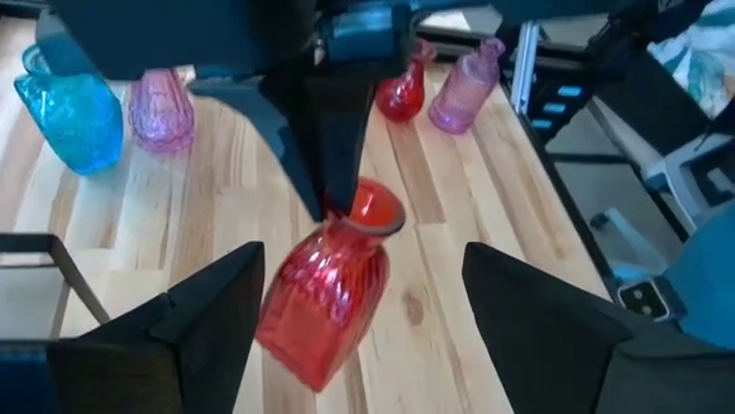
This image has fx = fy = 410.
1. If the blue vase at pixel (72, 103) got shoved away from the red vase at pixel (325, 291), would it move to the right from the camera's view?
No
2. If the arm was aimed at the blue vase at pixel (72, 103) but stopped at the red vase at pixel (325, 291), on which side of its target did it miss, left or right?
Right
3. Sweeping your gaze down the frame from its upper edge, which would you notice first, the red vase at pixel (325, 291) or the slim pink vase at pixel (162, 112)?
The slim pink vase
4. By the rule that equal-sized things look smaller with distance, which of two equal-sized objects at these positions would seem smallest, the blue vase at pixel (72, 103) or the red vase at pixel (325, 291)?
The blue vase
